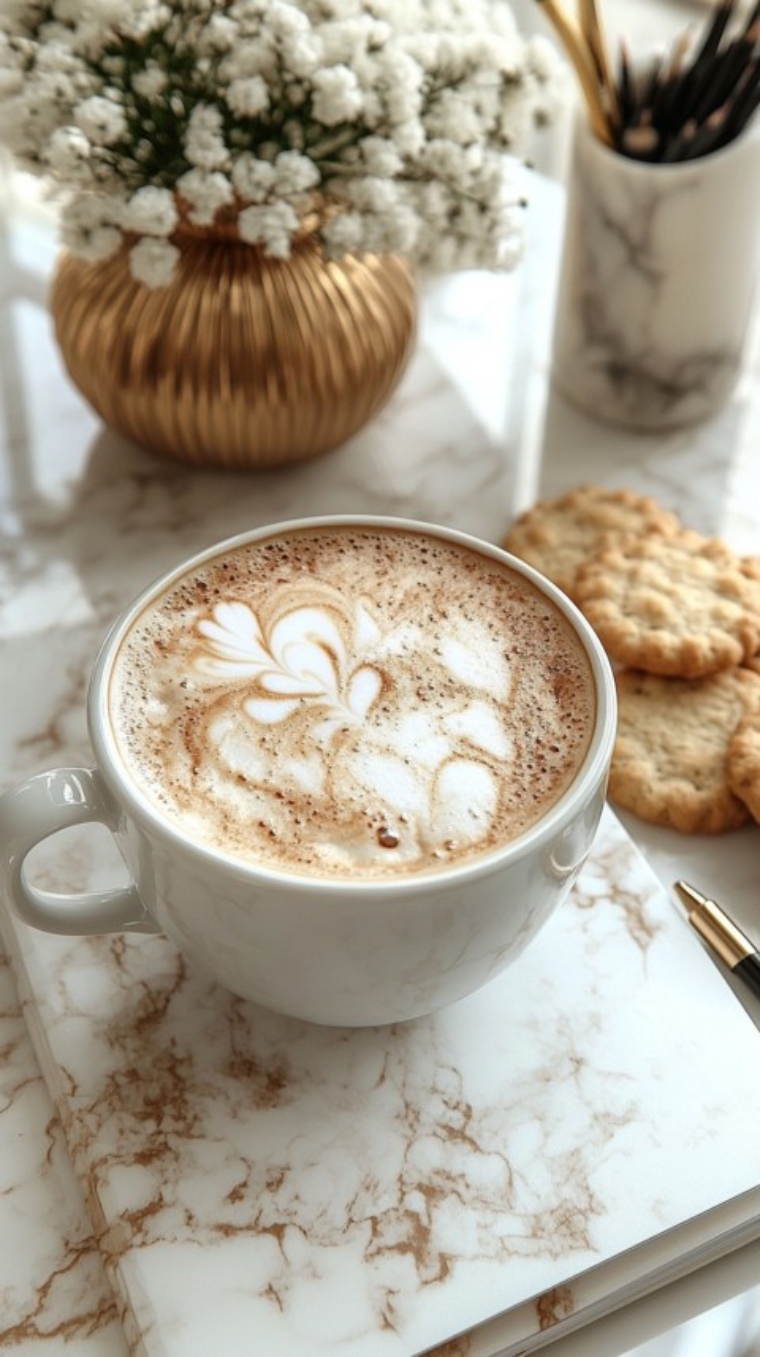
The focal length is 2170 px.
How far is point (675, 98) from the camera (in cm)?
61.1
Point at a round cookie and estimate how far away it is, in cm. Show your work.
Position in the image: (581, 529)
Edges: (507, 550), (661, 505)
Apparent size = √((661 − 507)² + (550 − 505)²) = 160 px
Physical size ≈ 4.6 cm
Distance from the camera = focal length × physical size / apparent size = 2170 × 4.6 / 160 = 62.4 cm
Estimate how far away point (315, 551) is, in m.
0.516
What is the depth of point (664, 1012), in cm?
50.6
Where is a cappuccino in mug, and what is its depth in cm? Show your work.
Position in the image: (350, 702)
Edges: (108, 702), (592, 707)
Apparent size = √((592 − 108)² + (707 − 702)²) = 484 px
Physical size ≈ 10.8 cm
Distance from the camera = focal length × physical size / apparent size = 2170 × 10.8 / 484 = 48.4 cm
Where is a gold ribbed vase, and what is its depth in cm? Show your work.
Position in the image: (238, 347)
Edges: (60, 350), (412, 344)
Apparent size = √((412 − 60)² + (350 − 344)²) = 352 px
Physical size ≈ 9.8 cm
Distance from the camera = focal length × physical size / apparent size = 2170 × 9.8 / 352 = 60.4 cm
